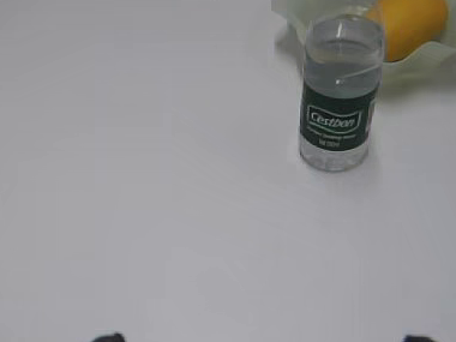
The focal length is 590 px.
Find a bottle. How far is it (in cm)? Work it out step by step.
Location: (346, 42)
Opposite edges: (305, 59), (382, 64)
Apparent size = sqrt((382 - 305)^2 + (64 - 59)^2) = 77 px
Actual size ≈ 5.4 cm
Depth = focal length * actual size / apparent size = 590 * 5.4 / 77 = 41.4 cm
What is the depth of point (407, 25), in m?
0.541
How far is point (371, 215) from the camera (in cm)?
45.3
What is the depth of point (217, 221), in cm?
45.1
